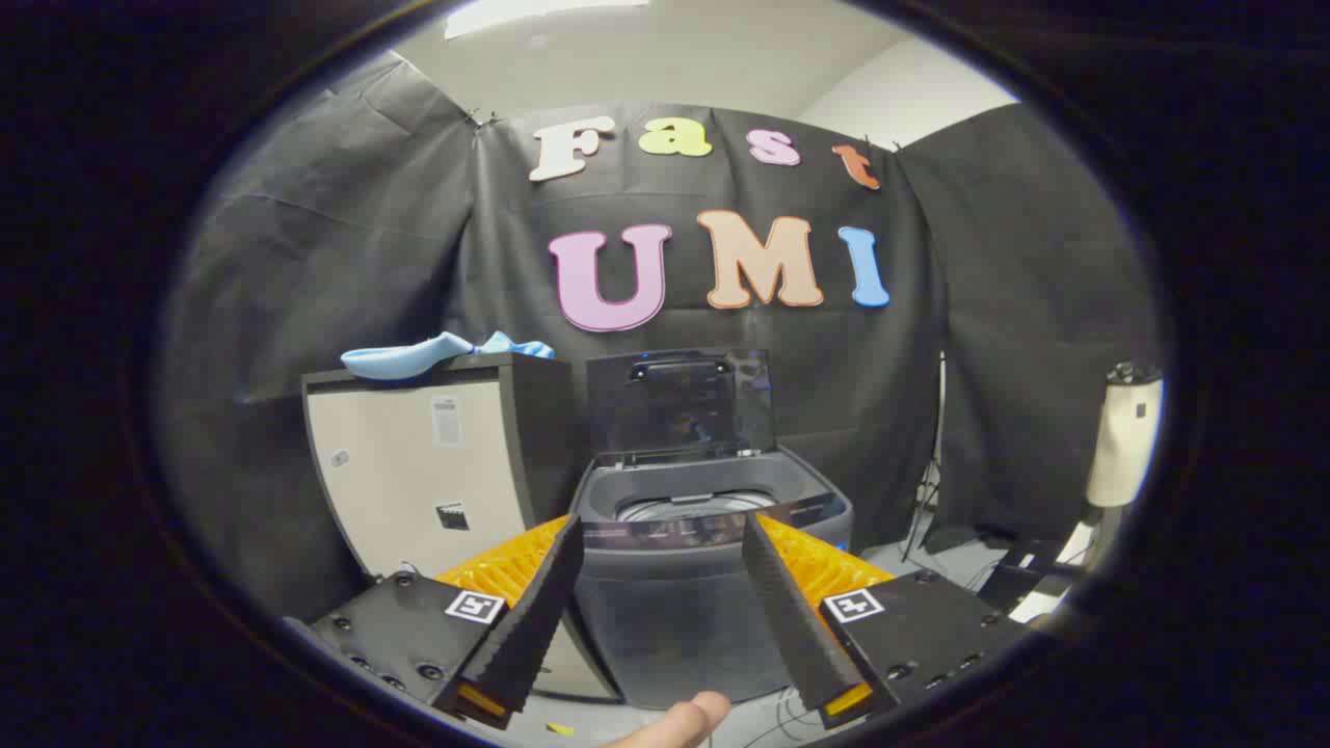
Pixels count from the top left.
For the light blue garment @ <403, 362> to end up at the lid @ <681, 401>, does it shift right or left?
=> right
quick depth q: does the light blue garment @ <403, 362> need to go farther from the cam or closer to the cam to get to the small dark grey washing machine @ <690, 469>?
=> farther
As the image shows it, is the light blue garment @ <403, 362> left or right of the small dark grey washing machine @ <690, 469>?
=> left
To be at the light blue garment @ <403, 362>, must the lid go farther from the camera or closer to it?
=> closer
